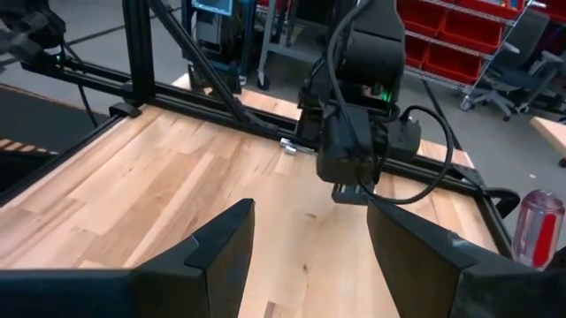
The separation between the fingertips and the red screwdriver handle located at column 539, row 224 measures 23.8 centimeters.
